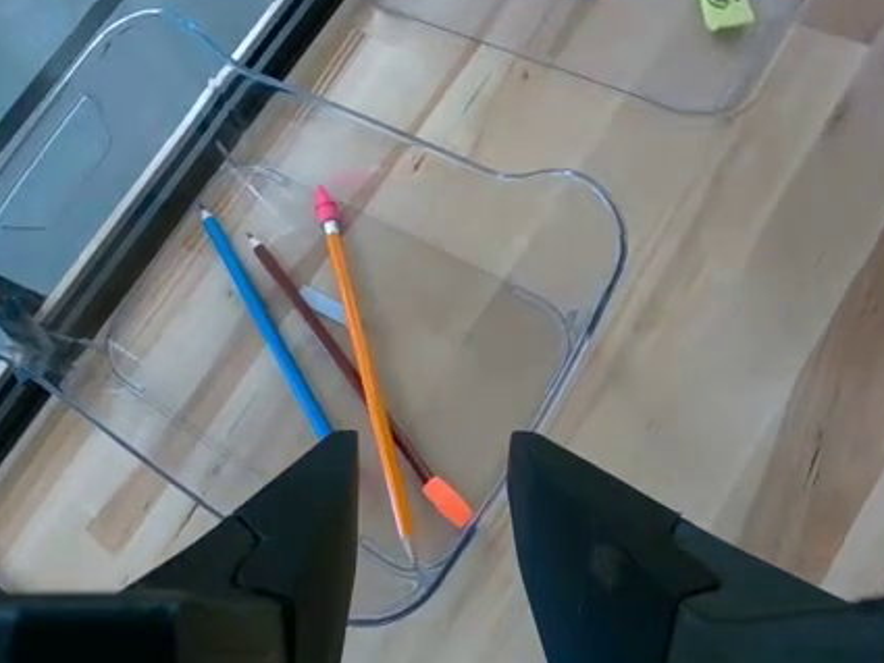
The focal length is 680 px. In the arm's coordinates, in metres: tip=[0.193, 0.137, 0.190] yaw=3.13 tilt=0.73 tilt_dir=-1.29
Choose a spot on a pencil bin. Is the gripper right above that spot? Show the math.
Pencil bin: at (566, 198)
Spot straight below the gripper: (524, 543)
Offset right in the image: about 0.033 m
Offset up in the image: about 0.169 m
Image right, in the arm's axes = (cos(yaw), sin(yaw)) = (cos(3.13), sin(3.13)) = (-1.000, 0.012)
Image up, in the arm's axes = (-sin(yaw), cos(yaw)) = (-0.012, -1.000)
Move = offset right * image right + offset up * image up = 0.033 * (-1.000, 0.012) + 0.169 * (-0.012, -1.000) = (-0.035, -0.169) m
New position = tip + move = (0.193, 0.137) + (-0.035, -0.169) = (0.158, -0.032) m
Distance to move = sqrt((-0.035)^2 + (-0.169)^2) = 0.173 m
Lined up (within 0.02 m)? 0.173 >= 0.02, so no
